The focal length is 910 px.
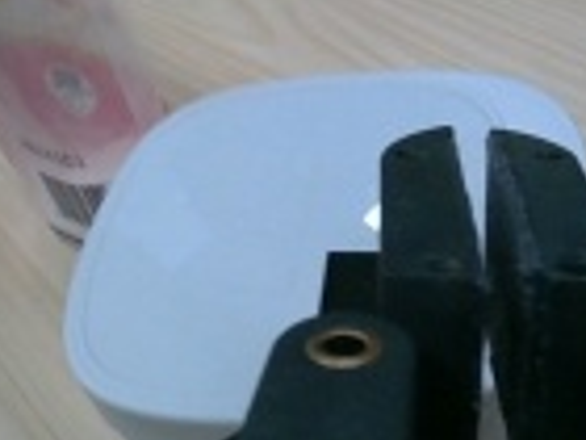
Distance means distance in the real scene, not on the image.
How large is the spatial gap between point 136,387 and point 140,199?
0.153 ft

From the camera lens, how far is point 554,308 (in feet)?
0.243

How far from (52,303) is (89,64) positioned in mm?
92

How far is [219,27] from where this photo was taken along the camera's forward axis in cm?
40.6

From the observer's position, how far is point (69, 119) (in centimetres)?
27.4

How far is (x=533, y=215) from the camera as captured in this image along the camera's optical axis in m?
0.086

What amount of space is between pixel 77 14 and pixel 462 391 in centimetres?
20.5

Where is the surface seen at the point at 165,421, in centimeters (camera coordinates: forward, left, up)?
(13.1, 1.7, -2.8)

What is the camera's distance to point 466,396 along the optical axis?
7.9cm

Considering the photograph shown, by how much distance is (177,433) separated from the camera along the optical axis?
0.134m

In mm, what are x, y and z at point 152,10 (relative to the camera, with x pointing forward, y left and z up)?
(429, 65, 98)

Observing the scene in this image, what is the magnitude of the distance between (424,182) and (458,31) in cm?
28.1

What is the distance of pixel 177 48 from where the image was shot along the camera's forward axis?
403 mm

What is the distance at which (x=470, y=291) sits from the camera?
7.7 cm

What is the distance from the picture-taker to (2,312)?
32.2cm

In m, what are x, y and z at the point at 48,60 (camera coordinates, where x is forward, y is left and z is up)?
(0.259, 0.067, 0.045)

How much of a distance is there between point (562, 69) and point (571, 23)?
0.029 metres
